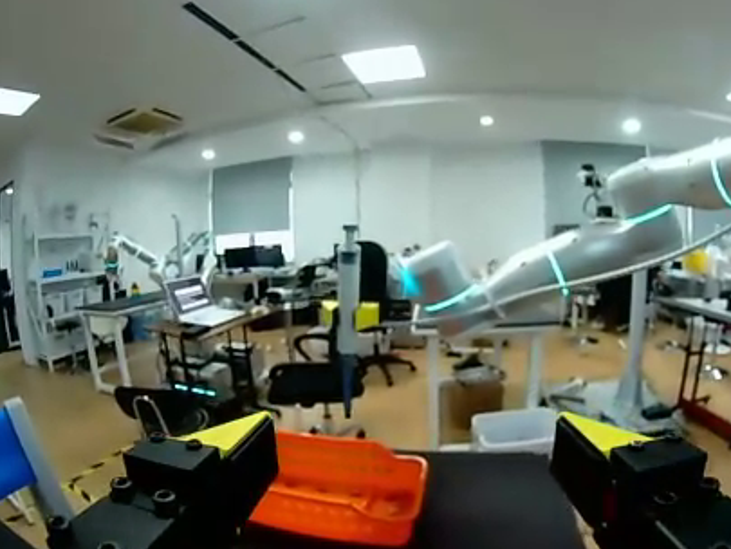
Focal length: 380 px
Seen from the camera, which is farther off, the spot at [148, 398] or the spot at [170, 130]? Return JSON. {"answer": "spot at [170, 130]"}
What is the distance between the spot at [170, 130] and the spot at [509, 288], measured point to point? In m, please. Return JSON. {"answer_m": 4.58}
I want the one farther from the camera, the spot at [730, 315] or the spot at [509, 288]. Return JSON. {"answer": "spot at [730, 315]"}
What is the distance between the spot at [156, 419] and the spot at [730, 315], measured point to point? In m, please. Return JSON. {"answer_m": 2.73}
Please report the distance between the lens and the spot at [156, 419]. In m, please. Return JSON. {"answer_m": 1.14}
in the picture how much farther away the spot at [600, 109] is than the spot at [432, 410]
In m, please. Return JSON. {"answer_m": 1.38}
